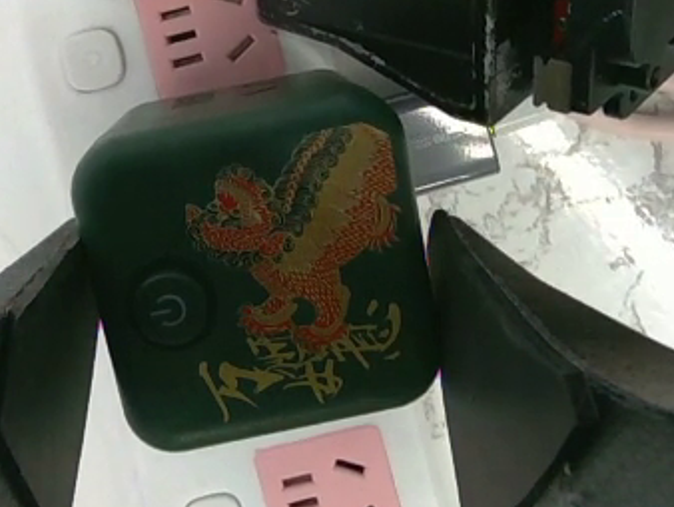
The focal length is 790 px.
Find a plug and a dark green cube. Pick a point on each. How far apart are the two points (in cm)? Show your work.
Plug: pixel (332, 498), depth ≈ 21.8 cm
Dark green cube: pixel (248, 216), depth ≈ 12.5 cm
Difference in the image plane ≈ 9.0 cm
Depth difference = 21.8 - 12.5 = 9.3 cm
Total distance = sqrt(difference in the image plane^2 + depth difference^2) = sqrt(9.0^2 + 9.3^2) = 12.9 cm
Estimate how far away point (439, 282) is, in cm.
14.0
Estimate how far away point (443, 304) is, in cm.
13.7
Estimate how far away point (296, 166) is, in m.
0.12
